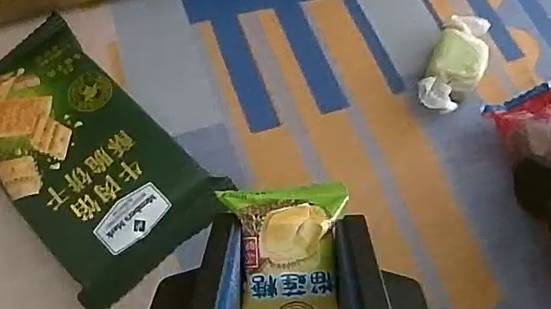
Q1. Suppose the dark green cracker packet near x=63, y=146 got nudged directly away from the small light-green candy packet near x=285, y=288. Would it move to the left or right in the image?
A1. left

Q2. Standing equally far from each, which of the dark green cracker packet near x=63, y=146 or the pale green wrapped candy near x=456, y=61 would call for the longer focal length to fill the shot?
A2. the pale green wrapped candy

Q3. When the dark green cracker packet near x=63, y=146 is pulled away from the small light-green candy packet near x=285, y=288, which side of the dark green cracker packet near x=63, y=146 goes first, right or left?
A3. left

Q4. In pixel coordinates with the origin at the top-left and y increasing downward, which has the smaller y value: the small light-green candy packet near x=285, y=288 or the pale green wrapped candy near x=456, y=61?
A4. the pale green wrapped candy

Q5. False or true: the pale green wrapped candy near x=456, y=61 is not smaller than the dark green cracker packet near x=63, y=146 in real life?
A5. false

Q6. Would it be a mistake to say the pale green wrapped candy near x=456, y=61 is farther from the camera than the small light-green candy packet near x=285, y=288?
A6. no

